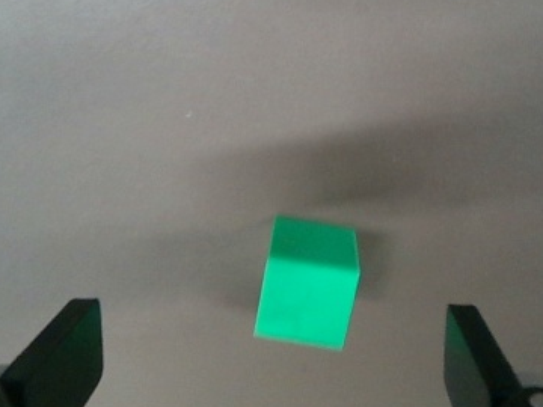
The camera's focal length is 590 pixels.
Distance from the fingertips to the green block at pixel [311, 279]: 5.9 centimeters.
